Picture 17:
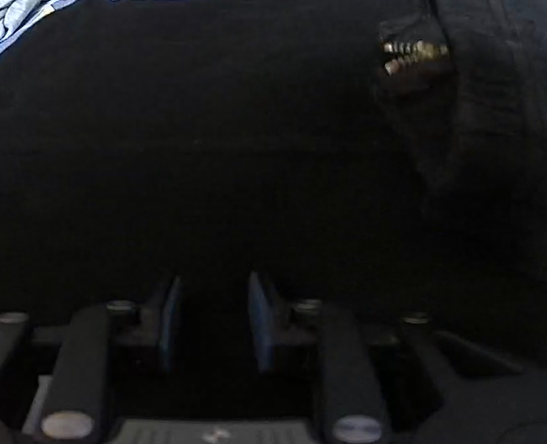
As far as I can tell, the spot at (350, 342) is 3.3 inches from the camera.
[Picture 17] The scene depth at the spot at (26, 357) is 3.0 inches.
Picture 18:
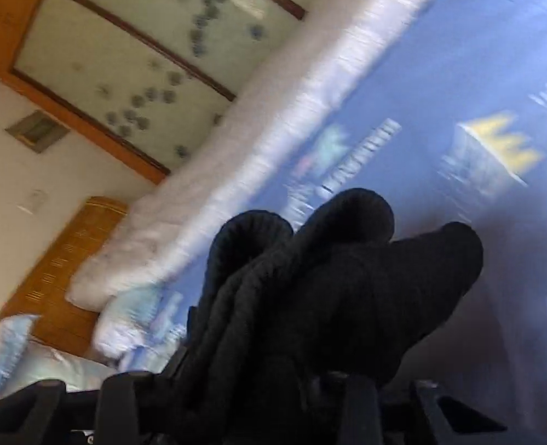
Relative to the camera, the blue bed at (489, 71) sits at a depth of 17.0 inches.
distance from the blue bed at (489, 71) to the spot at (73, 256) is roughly 67.3 inches
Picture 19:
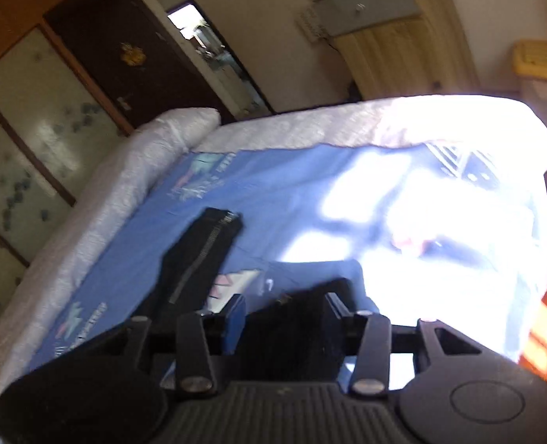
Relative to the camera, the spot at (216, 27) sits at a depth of 72.1 inches.
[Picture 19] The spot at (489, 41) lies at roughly 28.7 inches from the camera.
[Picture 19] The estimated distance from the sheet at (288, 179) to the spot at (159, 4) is 118.1 inches.
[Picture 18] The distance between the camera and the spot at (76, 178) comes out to 82.8 inches.
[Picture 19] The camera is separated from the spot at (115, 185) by 36.5 inches.
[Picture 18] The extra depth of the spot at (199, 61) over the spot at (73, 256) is 20.4 inches.
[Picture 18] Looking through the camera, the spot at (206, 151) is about 65.6 inches away.
